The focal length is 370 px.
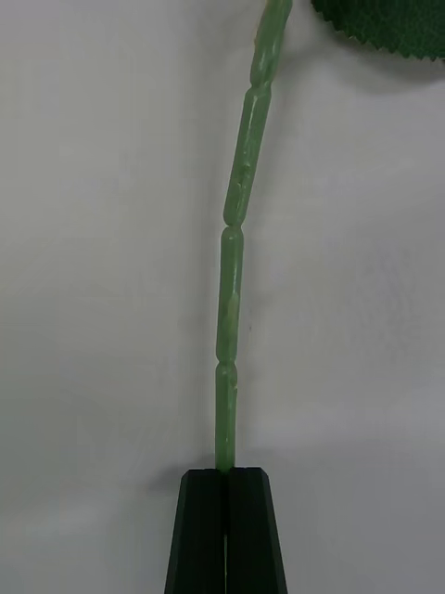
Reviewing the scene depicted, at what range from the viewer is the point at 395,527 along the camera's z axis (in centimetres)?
12.3

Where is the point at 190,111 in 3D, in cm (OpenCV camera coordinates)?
(-0.7, -4.8, 9.4)

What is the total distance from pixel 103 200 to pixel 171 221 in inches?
0.73

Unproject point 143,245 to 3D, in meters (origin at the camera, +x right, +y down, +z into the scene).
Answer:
(-0.020, -0.014, 0.099)

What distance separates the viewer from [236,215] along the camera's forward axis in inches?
3.92

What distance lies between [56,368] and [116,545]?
63 millimetres

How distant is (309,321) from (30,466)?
9.4 cm

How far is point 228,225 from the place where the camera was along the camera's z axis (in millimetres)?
101

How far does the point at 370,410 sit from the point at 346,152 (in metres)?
0.08

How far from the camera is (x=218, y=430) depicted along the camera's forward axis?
0.11m

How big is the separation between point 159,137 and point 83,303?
4.9 cm

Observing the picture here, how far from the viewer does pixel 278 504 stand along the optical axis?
118 millimetres

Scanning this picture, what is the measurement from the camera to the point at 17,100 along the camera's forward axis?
0.09m

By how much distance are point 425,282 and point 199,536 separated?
9.1cm

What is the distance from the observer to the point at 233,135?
9.7 cm

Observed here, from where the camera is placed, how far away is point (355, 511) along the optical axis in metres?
0.12

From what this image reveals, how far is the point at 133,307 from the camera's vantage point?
102 millimetres

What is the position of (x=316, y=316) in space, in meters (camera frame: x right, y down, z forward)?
(0.029, 0.005, 0.107)
